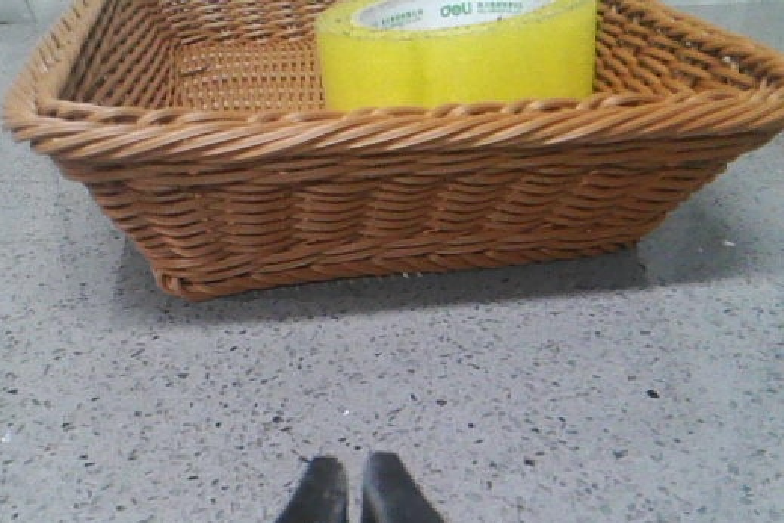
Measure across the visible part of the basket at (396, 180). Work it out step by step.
True size ≈ 19.7 cm
Edges: (33, 149), (751, 149)
Apparent size = 751 − 33 = 718 px
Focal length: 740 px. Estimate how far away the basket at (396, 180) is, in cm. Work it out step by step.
Depth = focal length × true size / apparent size = 740 × 19.7 / 718 = 20.3 cm
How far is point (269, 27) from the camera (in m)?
0.464
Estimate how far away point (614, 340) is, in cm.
22.8
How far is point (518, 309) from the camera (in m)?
0.242
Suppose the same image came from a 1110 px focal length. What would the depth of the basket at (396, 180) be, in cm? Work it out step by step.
Depth = focal length × true size / apparent size = 1110 × 19.7 / 718 = 30.5 cm
